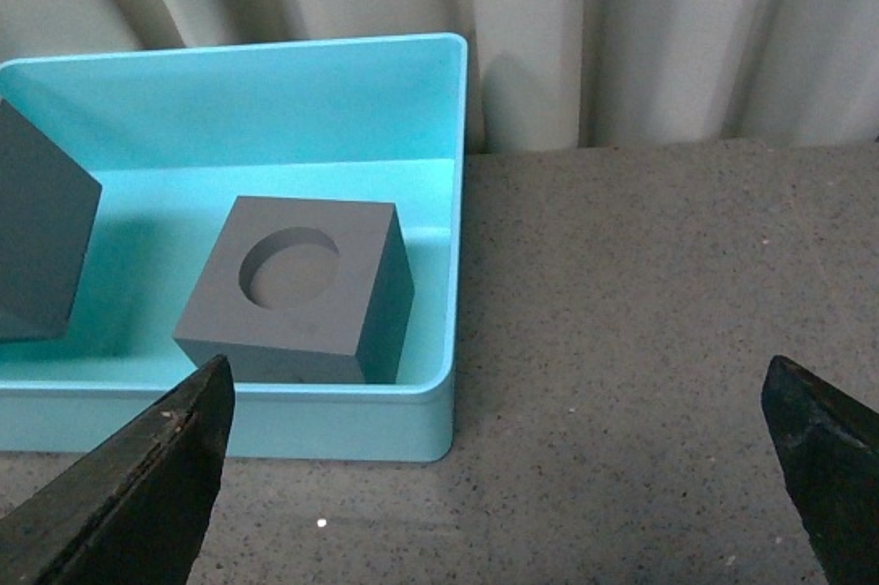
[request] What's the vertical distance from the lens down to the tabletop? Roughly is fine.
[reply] The camera is at 13 inches.
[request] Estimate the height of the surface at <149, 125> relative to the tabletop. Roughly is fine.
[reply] It's 2 inches up.
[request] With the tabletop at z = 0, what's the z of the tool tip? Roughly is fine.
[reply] The drop is 9 inches.
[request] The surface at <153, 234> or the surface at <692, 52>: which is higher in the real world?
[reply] It's the surface at <692, 52>.
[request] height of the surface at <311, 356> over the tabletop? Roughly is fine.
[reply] It's 3 inches up.
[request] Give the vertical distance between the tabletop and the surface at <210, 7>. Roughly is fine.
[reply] Its height is 5 inches.
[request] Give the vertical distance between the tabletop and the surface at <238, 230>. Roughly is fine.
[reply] It's 3 inches up.
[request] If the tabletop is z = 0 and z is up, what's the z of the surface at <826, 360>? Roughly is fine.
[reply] It's 0 inches up.
